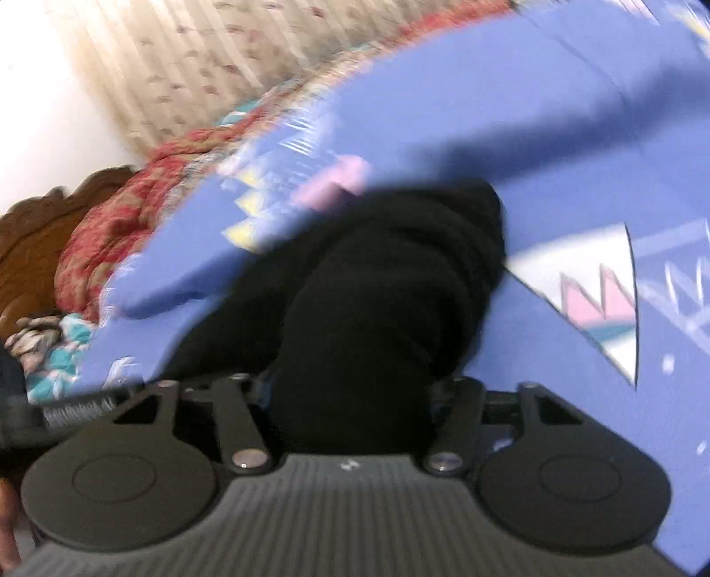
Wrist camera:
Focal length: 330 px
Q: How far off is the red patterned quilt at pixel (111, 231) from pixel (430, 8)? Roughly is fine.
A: 1.06 m.
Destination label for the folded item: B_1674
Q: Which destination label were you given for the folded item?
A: B_1674
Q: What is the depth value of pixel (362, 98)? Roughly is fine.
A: 0.32 m.
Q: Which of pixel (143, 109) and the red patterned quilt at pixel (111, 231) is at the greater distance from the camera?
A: Pixel (143, 109).
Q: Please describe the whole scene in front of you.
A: A dark, soft piece of fabric lies on a bed with a blue patterned sheet, just in front of my gripper. Behind it are a red patterned quilt, a carved wooden headboard and a pale patterned curtain beside a white wall. The picture is tilted and a little blurred.
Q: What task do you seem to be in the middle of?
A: Handling a piece of clothing or cloth
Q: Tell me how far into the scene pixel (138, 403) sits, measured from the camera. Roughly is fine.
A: 0.07 m.
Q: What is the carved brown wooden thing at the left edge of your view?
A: A bed headboard
